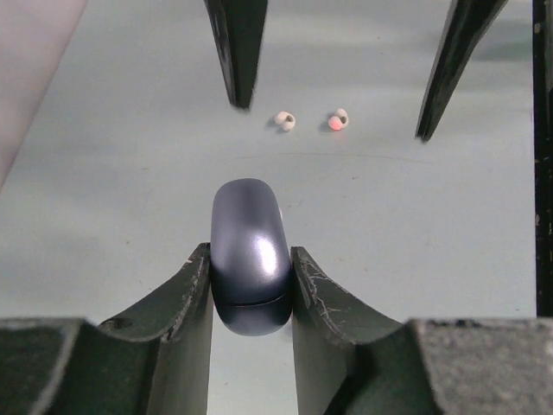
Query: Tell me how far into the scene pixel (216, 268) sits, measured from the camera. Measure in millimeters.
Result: 120 mm
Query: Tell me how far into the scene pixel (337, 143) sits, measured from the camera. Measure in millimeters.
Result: 461 mm
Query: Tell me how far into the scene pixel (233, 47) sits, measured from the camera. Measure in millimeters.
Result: 141 mm
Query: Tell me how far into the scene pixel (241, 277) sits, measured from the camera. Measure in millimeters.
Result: 115 mm
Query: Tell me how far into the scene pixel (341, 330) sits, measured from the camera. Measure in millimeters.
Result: 71 mm
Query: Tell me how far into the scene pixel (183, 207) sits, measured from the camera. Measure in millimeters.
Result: 472 mm
